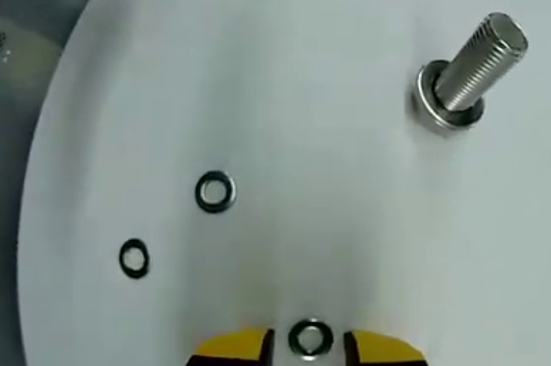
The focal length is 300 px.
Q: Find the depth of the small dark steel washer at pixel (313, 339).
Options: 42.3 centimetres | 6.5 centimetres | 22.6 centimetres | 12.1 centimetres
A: 12.1 centimetres
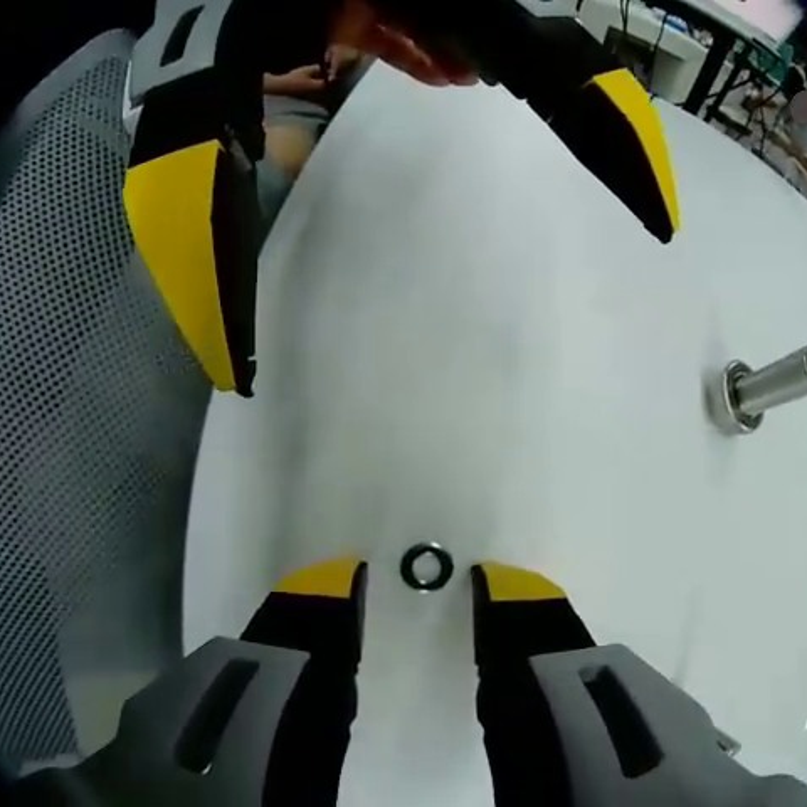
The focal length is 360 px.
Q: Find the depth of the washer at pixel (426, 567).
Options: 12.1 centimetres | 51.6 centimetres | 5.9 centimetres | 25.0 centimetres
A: 12.1 centimetres
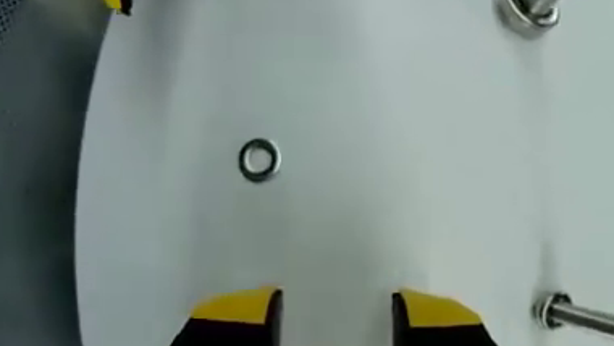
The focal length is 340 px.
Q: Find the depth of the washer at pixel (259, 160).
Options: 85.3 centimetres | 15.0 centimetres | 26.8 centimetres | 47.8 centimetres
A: 15.0 centimetres
